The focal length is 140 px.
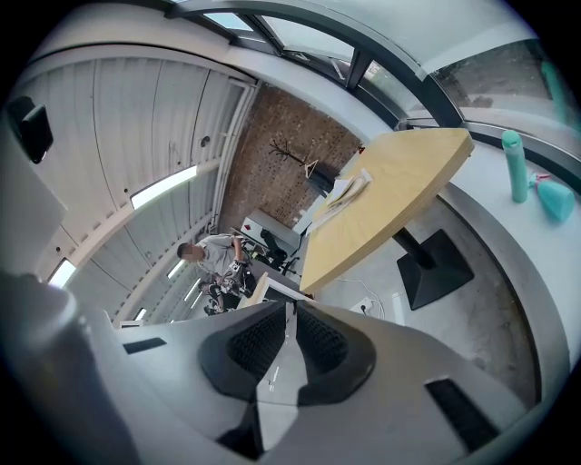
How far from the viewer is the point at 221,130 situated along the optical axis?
232.1cm

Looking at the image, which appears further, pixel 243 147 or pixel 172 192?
pixel 243 147

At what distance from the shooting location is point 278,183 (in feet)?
10.22

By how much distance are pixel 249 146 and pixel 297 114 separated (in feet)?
4.07

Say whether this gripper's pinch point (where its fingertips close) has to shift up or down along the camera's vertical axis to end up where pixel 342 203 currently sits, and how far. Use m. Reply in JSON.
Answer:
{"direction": "up", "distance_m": 0.177}

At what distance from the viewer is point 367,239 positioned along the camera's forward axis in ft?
0.94

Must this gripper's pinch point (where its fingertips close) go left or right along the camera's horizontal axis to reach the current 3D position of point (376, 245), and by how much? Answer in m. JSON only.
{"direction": "right", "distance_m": 0.196}

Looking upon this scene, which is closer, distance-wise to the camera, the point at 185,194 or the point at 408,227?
the point at 408,227

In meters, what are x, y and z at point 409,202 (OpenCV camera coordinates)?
(0.229, -0.063, 0.214)

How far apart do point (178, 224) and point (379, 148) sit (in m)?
4.01

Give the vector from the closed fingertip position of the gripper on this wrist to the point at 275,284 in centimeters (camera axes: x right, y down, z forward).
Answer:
(-14.0, 39.7, 106.9)

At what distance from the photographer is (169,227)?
8.314 ft

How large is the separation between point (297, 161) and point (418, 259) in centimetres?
247.2

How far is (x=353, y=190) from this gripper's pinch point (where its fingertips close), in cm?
44.0

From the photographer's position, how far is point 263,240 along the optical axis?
11.420 feet

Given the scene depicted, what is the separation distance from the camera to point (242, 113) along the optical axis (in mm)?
2001

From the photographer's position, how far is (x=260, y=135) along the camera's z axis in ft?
8.14

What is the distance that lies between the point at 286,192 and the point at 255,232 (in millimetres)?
1258

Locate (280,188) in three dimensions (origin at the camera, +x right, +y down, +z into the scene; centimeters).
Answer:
(-26.5, -110.3, 317.6)

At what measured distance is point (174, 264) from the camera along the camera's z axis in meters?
3.28

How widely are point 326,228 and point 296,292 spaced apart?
86.5cm

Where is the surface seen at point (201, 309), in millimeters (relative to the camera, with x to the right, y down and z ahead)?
(-3752, 3120, 4683)

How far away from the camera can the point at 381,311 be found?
2.567 feet

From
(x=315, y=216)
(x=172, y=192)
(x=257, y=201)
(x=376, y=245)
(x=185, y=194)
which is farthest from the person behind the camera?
(x=257, y=201)

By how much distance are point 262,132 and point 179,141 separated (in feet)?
5.26

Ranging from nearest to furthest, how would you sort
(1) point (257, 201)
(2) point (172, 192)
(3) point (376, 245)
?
(3) point (376, 245)
(2) point (172, 192)
(1) point (257, 201)

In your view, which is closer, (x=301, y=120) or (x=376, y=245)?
(x=376, y=245)
